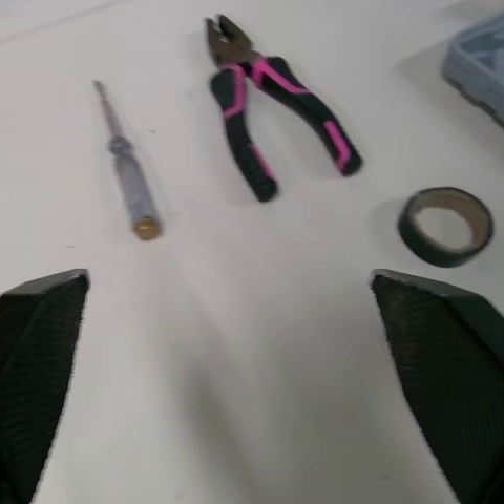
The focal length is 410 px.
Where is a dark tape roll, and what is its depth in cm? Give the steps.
Position in the image: (449, 198)
Endpoints: (415, 194), (475, 254)
Apparent span = sqrt((475 - 415)**2 + (254 - 194)**2) = 85 px
Actual span ~ 4.0 cm
Depth = focal length * actual span / apparent span = 410 * 4.0 / 85 = 19.3 cm
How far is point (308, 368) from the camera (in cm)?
18.1
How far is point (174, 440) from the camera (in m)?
0.17
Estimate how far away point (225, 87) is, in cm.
24.8
